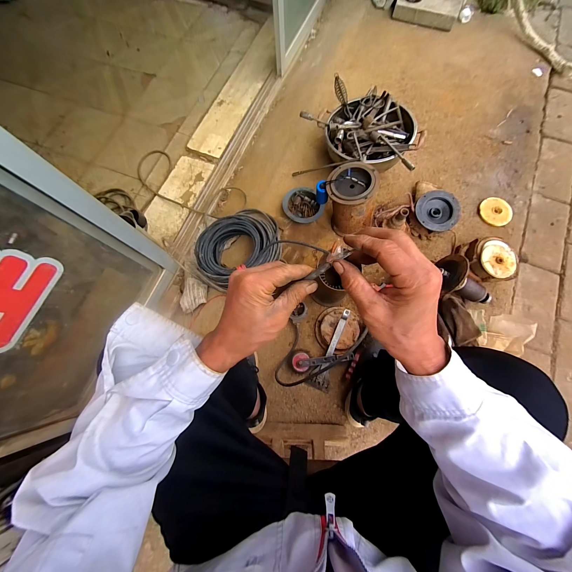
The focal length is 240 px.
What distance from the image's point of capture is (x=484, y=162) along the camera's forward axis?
934mm

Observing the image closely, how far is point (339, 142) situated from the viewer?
0.83m

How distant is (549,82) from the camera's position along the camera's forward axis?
1.05 m

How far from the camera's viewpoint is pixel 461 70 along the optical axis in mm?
1083

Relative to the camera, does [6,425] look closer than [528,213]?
Yes

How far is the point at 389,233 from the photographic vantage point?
237 mm

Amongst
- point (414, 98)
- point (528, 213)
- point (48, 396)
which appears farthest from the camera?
point (414, 98)

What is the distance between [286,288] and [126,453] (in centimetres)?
23.7

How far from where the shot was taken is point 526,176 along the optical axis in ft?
3.01

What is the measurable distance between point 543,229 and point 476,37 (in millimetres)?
1011

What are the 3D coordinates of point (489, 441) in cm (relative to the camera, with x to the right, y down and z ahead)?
(18.7, 14.2, 22.0)

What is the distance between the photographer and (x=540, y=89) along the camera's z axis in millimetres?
1040

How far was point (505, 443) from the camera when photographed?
218 mm

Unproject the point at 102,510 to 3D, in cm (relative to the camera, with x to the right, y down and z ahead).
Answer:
(-16.0, 19.6, 21.0)

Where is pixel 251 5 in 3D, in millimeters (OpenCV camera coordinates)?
(-187, -1504, 1288)

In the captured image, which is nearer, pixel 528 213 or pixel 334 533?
pixel 334 533

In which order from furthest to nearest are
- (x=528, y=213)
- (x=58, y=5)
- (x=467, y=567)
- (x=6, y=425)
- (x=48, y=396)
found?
(x=58, y=5), (x=528, y=213), (x=48, y=396), (x=6, y=425), (x=467, y=567)

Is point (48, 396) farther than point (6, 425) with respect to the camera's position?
Yes

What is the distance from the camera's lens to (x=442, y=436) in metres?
0.24

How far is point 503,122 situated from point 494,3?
0.71 metres

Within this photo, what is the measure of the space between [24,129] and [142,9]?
0.93m

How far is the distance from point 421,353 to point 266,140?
1074 millimetres

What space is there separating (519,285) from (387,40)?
1236mm
